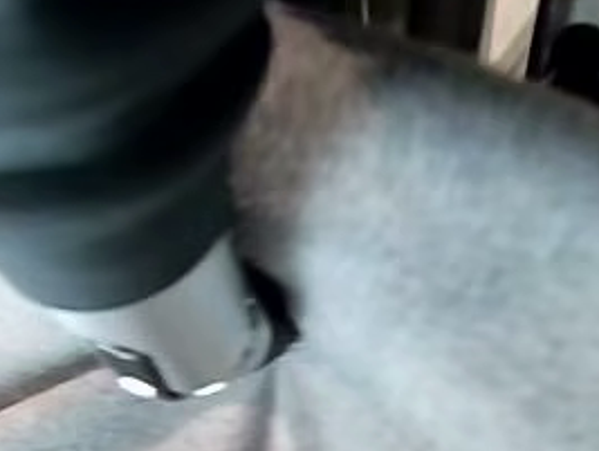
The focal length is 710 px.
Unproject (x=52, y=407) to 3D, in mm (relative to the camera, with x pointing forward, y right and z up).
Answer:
(113, -40, -30)

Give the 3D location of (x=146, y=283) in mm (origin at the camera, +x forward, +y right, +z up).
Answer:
(81, -18, -7)

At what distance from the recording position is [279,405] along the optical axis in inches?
4.36

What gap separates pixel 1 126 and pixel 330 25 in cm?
5.1

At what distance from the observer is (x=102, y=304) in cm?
8.1

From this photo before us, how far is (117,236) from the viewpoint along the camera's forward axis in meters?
0.074

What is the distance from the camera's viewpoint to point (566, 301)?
0.088 m

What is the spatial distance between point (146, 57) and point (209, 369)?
50 mm

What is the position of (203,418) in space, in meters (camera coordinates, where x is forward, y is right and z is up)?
(0.112, -0.015, -0.031)

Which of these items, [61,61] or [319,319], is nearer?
[61,61]

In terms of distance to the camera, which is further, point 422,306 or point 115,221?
point 422,306

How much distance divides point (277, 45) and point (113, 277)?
1.51 inches

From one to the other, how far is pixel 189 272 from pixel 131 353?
1.5cm

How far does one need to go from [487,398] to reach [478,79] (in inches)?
1.64

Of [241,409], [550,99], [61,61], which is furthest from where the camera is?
[241,409]

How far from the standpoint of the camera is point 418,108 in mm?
91

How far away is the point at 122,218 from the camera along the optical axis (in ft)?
0.235

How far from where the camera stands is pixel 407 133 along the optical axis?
0.300 feet

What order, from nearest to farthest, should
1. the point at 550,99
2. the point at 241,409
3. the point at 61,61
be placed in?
the point at 61,61 < the point at 550,99 < the point at 241,409

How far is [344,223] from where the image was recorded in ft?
0.317

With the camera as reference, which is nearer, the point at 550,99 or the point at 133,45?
the point at 133,45

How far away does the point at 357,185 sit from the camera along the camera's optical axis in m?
0.095
